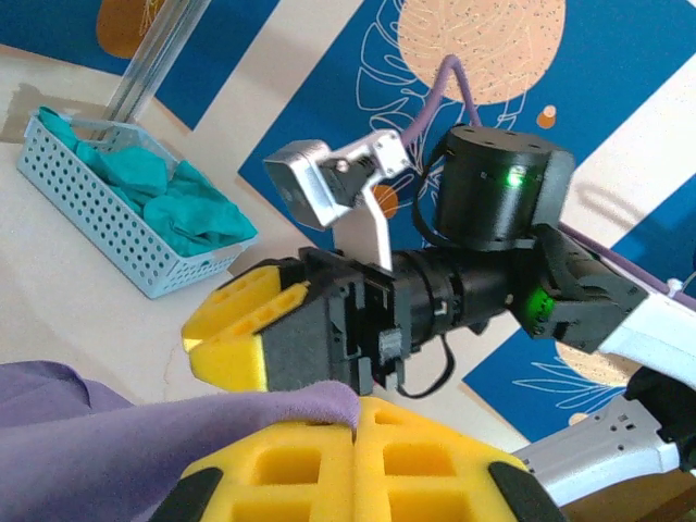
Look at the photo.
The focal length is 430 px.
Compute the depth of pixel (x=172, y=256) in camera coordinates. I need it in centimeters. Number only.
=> 53
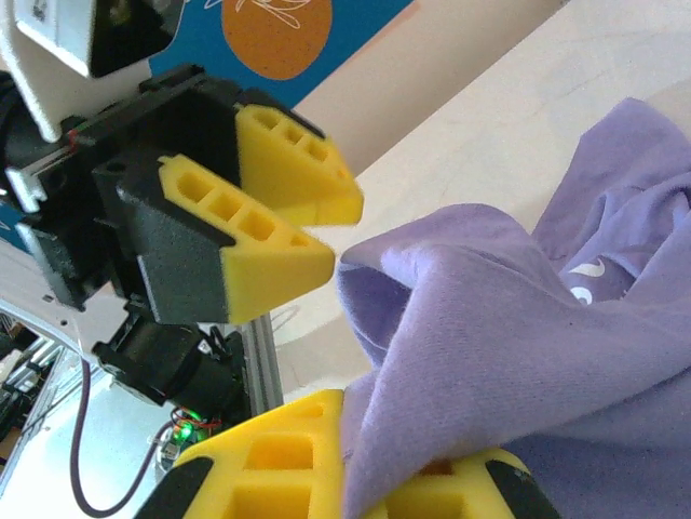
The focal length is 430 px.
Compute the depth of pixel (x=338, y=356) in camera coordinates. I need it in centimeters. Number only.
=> 42
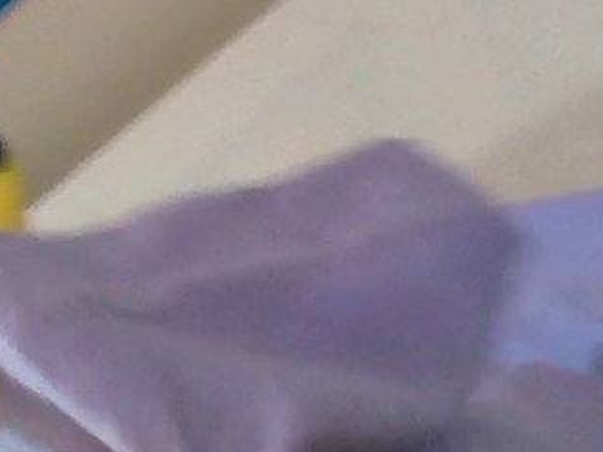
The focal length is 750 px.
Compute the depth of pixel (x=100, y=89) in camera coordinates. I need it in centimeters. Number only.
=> 72
